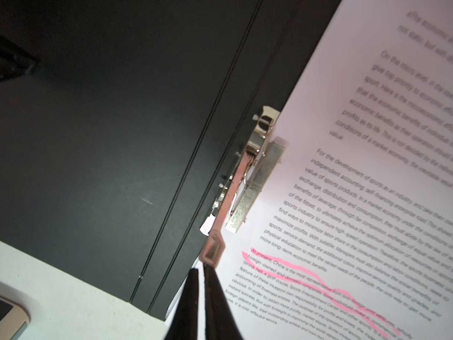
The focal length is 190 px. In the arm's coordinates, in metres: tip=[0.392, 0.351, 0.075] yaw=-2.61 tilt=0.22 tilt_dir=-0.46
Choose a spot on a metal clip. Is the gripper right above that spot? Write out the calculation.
Metal clip: pixel (252, 173)
Spot straight below the gripper: (207, 214)
Offset right in the image ≈ 0.031 m
Offset up in the image ≈ 0.034 m
Image right, in the arm's axes = (cos(yaw), sin(yaw)) = (cos(-2.61), sin(-2.61)) = (-0.862, -0.507)
Image up, in the arm's axes = (-sin(yaw), cos(yaw)) = (0.507, -0.862)
Move = offset right · image right + offset up · image up = 0.031 · (-0.862, -0.507) + 0.034 · (0.507, -0.862) = (-0.009, -0.045) m
Goal = tip + move = (0.392, 0.351) + (-0.009, -0.045) = (0.383, 0.306) m
Distance to move = √((-0.009)² + (-0.045)²) = 0.046 m
Lined up (within 0.02 m)? 0.046 ≥ 0.02, so no
